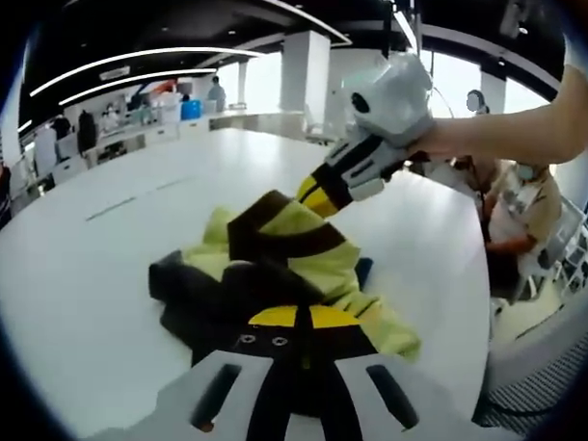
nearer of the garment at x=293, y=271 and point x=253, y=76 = The garment at x=293, y=271.
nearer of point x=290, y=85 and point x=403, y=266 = Point x=403, y=266.
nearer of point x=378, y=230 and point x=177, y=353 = Point x=177, y=353.
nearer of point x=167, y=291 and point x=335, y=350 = Point x=335, y=350.
